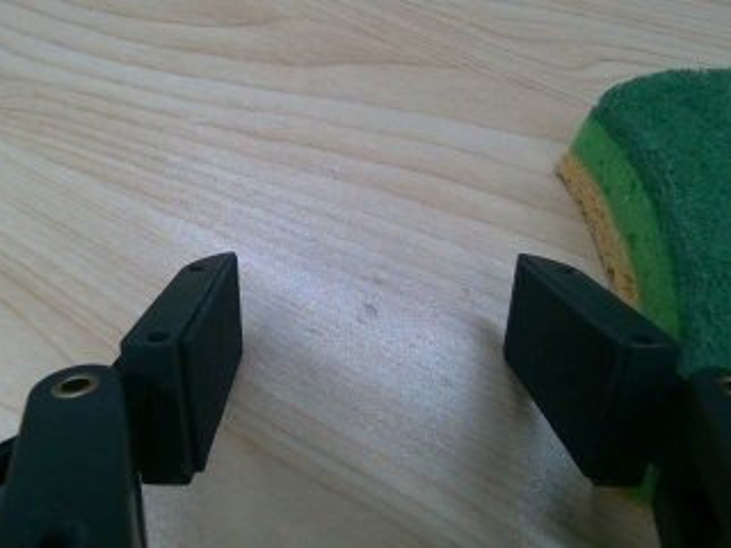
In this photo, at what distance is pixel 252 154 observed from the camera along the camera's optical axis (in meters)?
0.135

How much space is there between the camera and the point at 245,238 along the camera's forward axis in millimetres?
122

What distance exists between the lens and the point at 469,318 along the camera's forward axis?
0.116 meters

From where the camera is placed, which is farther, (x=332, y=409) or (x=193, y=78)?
(x=193, y=78)

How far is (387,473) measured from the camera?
9.9cm

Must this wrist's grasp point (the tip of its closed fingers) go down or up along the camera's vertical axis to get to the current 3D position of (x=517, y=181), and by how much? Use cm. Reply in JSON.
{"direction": "up", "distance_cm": 3.1}

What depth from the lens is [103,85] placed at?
145 millimetres

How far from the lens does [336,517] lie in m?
0.094

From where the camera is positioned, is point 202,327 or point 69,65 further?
point 69,65

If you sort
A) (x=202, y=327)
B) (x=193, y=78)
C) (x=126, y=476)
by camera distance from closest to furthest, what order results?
1. (x=126, y=476)
2. (x=202, y=327)
3. (x=193, y=78)

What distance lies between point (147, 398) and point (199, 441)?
0.034 ft

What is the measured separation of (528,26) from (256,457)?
0.157 m

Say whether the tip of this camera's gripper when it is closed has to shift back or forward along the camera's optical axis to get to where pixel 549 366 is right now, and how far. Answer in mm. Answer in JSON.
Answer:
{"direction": "back", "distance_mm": 29}

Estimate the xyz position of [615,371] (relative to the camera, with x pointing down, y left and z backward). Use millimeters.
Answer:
(13, -33, -69)

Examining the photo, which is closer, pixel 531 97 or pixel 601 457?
pixel 601 457

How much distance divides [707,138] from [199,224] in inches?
4.51

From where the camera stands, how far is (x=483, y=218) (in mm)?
129

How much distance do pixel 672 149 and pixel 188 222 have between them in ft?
0.362

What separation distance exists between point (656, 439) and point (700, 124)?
0.072 metres

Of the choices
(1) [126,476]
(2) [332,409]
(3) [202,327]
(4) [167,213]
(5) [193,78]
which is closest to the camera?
(1) [126,476]

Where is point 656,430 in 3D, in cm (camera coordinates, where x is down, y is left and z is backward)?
(2.2, -4.0, -7.1)

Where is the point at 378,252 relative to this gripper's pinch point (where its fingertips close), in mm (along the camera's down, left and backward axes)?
(-12, -1, -9)

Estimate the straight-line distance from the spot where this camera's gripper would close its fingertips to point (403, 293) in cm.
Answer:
0.9

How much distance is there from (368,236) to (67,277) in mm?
73

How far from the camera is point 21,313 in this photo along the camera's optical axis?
0.109m

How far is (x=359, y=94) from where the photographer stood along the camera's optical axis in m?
0.148

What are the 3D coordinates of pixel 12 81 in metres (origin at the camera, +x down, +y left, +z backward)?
(-0.059, 0.108, -0.144)
